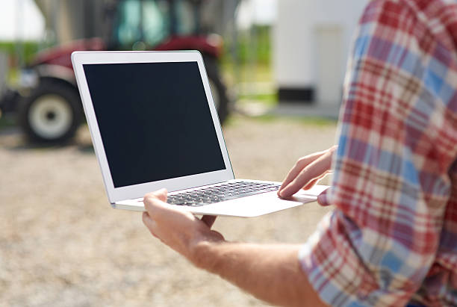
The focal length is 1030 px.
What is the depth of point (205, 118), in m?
1.590
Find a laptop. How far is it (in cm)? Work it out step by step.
Pixel: (166, 136)
Endpoints: (74, 53), (260, 214)
Apparent span = √((260 - 74)² + (214 - 53)²) = 246 px
True span ≈ 36.4 cm
Depth = focal length · true span / apparent span = 1030 · 36.4 / 246 = 152.4 cm
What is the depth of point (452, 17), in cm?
108.5
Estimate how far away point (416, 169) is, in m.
1.087
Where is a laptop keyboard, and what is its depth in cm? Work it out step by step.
Pixel: (220, 193)
Endpoints: (166, 201), (278, 184)
Apparent span = √((278 - 166)² + (201 - 184)²) = 113 px
True span ≈ 16.6 cm
Depth = focal length · true span / apparent span = 1030 · 16.6 / 113 = 151.3 cm
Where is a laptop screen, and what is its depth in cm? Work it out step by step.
Pixel: (153, 120)
Endpoints: (84, 65), (210, 171)
Apparent span = √((210 - 84)² + (171 - 65)²) = 165 px
True span ≈ 24.4 cm
Depth = focal length · true span / apparent span = 1030 · 24.4 / 165 = 152.3 cm
